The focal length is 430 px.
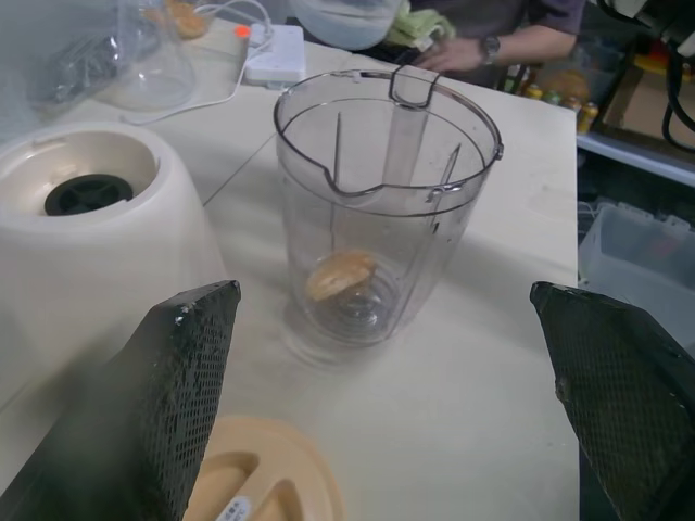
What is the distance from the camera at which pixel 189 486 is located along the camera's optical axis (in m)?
0.07

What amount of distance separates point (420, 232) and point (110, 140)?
193mm

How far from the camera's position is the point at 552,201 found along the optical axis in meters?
0.51

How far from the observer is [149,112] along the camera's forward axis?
530mm

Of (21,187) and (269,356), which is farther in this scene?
(269,356)

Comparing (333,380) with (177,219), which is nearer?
(177,219)

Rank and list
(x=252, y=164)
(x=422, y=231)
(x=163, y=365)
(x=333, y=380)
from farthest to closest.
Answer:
(x=252, y=164) → (x=333, y=380) → (x=422, y=231) → (x=163, y=365)

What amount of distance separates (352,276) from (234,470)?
13.6 cm

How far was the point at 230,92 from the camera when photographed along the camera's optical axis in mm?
587

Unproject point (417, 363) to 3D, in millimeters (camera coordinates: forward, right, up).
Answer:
(337, 55, -80)

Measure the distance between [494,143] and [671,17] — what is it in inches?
6.42

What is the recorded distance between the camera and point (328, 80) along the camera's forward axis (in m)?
0.27

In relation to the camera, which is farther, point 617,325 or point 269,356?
point 269,356

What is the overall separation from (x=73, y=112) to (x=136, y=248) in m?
0.41

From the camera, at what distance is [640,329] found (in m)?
0.07

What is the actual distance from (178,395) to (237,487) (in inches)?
8.61

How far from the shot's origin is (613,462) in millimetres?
70

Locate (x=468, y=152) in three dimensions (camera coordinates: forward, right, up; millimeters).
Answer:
(262, 74, 67)

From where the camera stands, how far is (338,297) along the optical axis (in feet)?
0.89

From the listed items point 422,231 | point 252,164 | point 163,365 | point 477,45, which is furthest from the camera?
point 477,45

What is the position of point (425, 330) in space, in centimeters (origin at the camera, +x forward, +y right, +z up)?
(35.8, 6.5, -5.8)

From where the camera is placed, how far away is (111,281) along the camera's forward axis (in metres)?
0.22

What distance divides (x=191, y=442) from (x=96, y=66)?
23.66 inches
